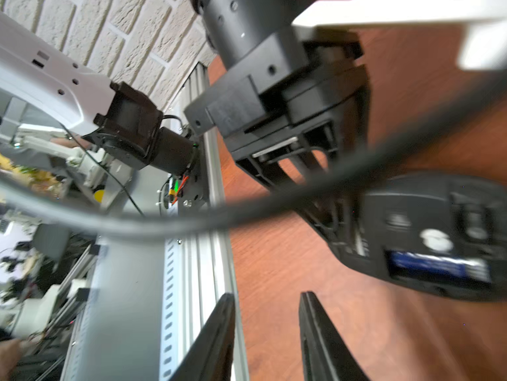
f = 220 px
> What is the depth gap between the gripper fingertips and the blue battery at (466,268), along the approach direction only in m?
0.009 meters
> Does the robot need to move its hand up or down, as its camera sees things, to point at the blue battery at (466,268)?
up
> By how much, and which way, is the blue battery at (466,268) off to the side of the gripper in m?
right 0.085 meters
